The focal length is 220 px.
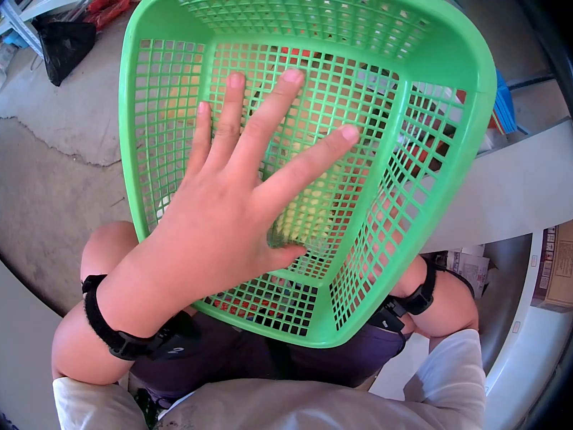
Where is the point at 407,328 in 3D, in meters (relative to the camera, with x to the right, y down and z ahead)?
(0.206, 0.188, 0.291)

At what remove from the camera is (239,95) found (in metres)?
0.15

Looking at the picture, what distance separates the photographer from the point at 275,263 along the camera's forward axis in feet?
0.59

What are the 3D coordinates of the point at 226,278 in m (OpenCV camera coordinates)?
(-0.040, 0.044, 0.141)

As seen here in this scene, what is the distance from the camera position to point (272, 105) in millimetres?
128

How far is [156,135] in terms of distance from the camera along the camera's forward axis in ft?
0.47

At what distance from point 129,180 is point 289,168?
0.411ft

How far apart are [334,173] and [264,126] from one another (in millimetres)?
61

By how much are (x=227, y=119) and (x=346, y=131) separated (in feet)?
0.28

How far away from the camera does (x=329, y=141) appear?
0.429 ft

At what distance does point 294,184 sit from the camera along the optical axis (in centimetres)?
12.9

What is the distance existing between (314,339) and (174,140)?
22.8cm

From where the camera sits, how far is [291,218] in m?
0.18

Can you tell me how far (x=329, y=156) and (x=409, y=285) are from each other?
0.18m

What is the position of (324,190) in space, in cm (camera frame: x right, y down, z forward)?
(2.9, -1.8, 16.3)

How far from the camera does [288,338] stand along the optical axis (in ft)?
0.66

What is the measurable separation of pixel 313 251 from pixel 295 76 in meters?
0.15

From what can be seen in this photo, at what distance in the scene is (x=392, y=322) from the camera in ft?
0.79
